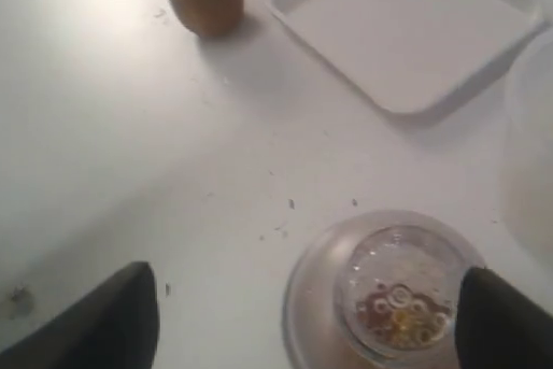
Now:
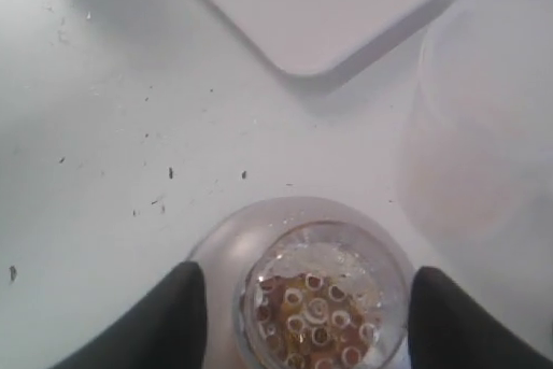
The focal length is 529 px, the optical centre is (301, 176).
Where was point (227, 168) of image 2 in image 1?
[339, 198]
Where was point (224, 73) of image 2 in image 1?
[335, 117]
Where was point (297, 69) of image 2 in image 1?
[400, 108]
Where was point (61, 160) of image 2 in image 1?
[204, 197]
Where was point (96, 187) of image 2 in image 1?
[231, 218]
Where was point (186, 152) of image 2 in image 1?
[304, 186]
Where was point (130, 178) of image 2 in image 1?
[258, 209]
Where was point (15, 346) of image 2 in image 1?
[169, 349]
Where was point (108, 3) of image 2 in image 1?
[240, 69]
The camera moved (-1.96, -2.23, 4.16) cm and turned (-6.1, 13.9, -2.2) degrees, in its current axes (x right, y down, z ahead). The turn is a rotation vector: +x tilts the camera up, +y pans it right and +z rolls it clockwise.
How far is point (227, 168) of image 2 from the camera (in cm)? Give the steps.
Match in image 1: (339, 198)
Lens distortion: small
Without the rotation = (339, 198) rotated by (6.1, -13.9, 2.2) degrees = (210, 140)
Disparity in y = 140 - 168 = -28 px
Pixels from centre = 140 - 176 = -36 px
Depth = (focal length · move down - pixels from centre · move ahead) / disparity = (529 · (-2.23) - (-36) · 4.16) / (-28) = (-1179.67 - (-149.76)) / (-28) = -1029.91 / (-28) = 36.8 cm
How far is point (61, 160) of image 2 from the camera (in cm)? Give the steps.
Match in image 1: (204, 197)
Lens distortion: small
Without the rotation = (204, 197) rotated by (6.1, -13.9, 2.2) degrees = (62, 133)
Disparity in y = 133 - 160 = -27 px
Pixels from centre = 133 - 176 = -43 px
Depth = (focal length · move down - pixels from centre · move ahead) / disparity = (529 · (-2.23) - (-43) · 4.16) / (-27) = (-1179.67 - (-178.88)) / (-27) = -1000.79 / (-27) = 37.1 cm
